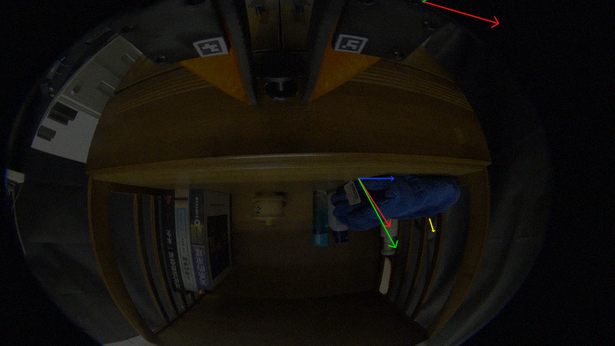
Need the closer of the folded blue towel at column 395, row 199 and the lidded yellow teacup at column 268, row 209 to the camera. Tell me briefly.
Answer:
I'd say the folded blue towel.
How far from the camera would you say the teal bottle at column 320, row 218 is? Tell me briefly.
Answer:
The depth is 44.9 centimeters.
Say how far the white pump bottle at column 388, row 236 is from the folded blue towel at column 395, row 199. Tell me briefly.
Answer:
About 30.1 centimeters, straight-line.
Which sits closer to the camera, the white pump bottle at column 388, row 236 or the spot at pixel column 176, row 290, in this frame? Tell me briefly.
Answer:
That's the spot at pixel column 176, row 290.
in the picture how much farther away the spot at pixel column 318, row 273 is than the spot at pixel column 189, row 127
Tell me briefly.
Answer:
By about 35.6 centimeters.
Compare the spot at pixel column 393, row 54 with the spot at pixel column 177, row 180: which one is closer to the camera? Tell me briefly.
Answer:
The spot at pixel column 393, row 54 is closer to the camera.
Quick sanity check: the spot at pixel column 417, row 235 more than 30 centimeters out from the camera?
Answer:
Yes.
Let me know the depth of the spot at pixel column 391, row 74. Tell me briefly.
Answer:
I'd estimate 17.9 centimeters.
